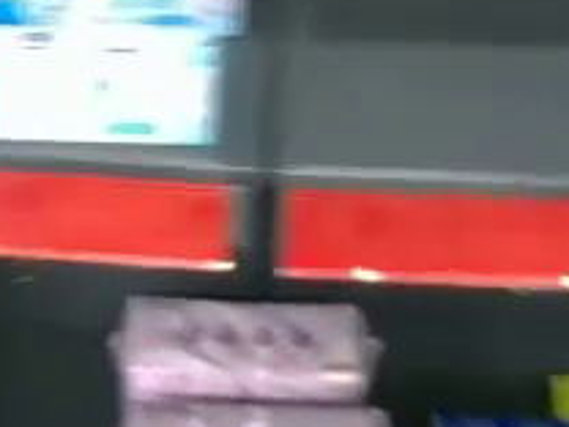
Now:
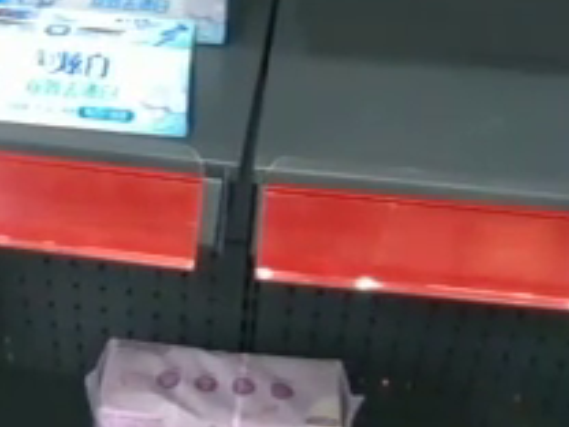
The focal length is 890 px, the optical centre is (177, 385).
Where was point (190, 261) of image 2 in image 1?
[214, 262]
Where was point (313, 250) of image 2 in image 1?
[332, 247]
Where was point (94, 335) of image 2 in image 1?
[115, 291]
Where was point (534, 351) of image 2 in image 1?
hidden
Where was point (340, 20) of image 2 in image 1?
out of view
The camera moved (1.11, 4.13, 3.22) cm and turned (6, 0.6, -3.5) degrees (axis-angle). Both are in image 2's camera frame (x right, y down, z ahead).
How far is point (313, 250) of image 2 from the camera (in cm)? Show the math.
In image 1: (332, 247)
Lens distortion: small
Corrected for the turn = (332, 247) rotated by (-6, -0.6, 3.5) degrees = (326, 351)
Disparity in y = 351 - 250 = 101 px
Pixels from centre = 351 - 385 = -34 px
Depth = (focal length * move down - pixels from centre * move ahead) / disparity = (890 * 4.13 - (-34) * 3.22) / 101 = (3675.7 - (-109.48)) / 101 = 3785.18 / 101 = 37.5 cm
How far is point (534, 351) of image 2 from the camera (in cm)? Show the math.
In image 1: hidden, so can't triangulate
Estimated depth ≈ 75.5 cm
